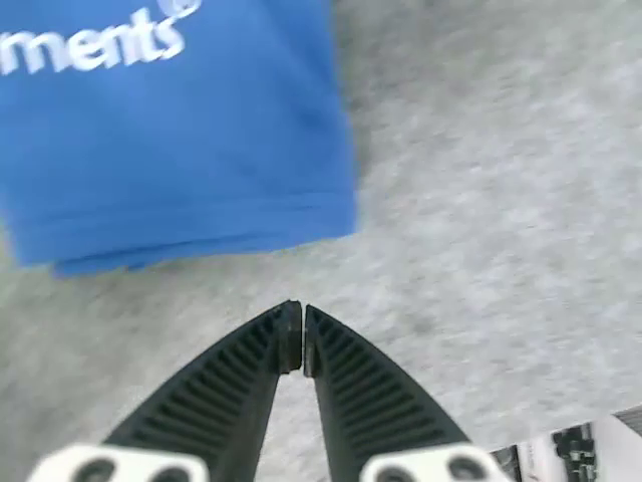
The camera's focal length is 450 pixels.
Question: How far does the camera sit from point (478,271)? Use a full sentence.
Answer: The range from the camera to point (478,271) is 9.9 in.

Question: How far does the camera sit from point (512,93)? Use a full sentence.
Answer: The range from the camera to point (512,93) is 8.9 in.

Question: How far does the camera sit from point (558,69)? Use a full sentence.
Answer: The range from the camera to point (558,69) is 8.9 in.

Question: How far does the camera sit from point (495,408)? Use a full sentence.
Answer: The range from the camera to point (495,408) is 11.0 in.

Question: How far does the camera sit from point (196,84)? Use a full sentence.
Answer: The range from the camera to point (196,84) is 7.2 in.

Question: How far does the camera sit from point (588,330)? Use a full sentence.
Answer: The range from the camera to point (588,330) is 10.8 in.

